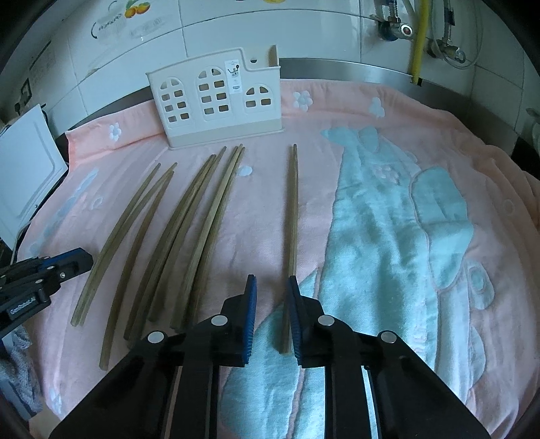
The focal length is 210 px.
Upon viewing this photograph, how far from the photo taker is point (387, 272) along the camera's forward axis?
131 mm

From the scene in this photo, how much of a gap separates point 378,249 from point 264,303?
0.309ft

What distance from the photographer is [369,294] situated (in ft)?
0.42

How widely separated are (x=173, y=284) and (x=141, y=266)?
0.04m

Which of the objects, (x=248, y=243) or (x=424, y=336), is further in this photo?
(x=248, y=243)

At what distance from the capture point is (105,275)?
0.498ft

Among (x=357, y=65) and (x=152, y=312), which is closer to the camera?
(x=152, y=312)

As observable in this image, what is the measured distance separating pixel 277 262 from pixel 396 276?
0.09m

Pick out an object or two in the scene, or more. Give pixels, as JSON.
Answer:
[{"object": "white panel", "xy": [27, 162]}]

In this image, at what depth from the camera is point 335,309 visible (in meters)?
0.12

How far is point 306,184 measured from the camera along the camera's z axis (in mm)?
211

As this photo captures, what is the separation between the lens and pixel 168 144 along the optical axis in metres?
0.32

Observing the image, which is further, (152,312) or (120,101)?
(120,101)

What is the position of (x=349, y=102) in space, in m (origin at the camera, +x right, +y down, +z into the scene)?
(0.148, -0.236, 0.311)

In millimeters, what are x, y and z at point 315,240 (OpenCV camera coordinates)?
(37, 9, 163)

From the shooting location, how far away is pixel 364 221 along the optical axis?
168mm

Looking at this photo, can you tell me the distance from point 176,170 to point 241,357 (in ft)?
0.84

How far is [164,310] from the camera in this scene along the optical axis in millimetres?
130
